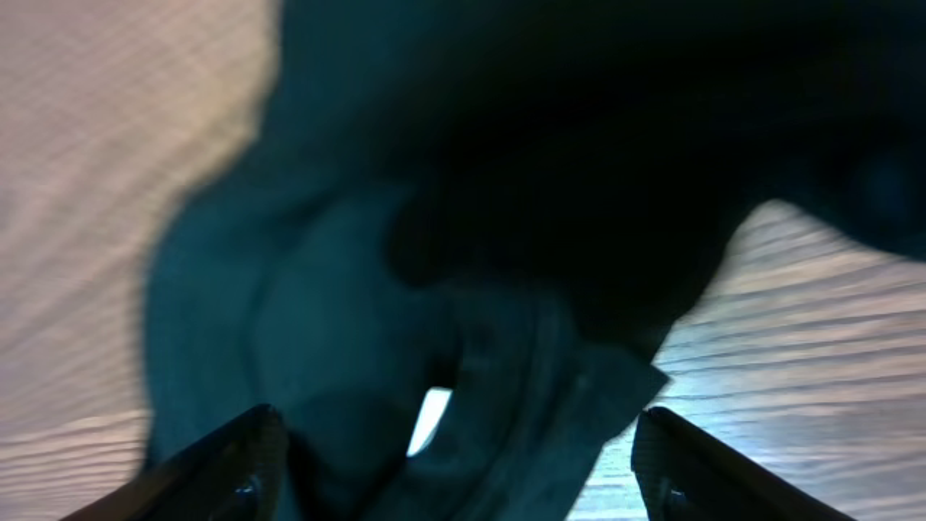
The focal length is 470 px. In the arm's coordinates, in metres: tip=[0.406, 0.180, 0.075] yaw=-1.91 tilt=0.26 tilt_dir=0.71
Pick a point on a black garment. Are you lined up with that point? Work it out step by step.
Black garment: at (457, 233)
Spot straight below the gripper: (508, 294)
Offset right in the image ~ -0.019 m
Offset up in the image ~ 0.020 m
Image right, in the arm's axes = (cos(yaw), sin(yaw)) = (cos(-1.91), sin(-1.91)) = (-0.333, -0.943)
Image up, in the arm's axes = (-sin(yaw), cos(yaw)) = (0.943, -0.333)
Move = offset right * image right + offset up * image up = -0.019 * (-0.333, -0.943) + 0.020 * (0.943, -0.333) = (0.025, 0.011) m
New position = tip + move = (0.406, 0.180) + (0.025, 0.011) = (0.431, 0.191) m
Length of the move = sqrt(0.025**2 + 0.011**2) = 0.027 m
Lined up (within 0.02 m)? 0.027 >= 0.02, so no
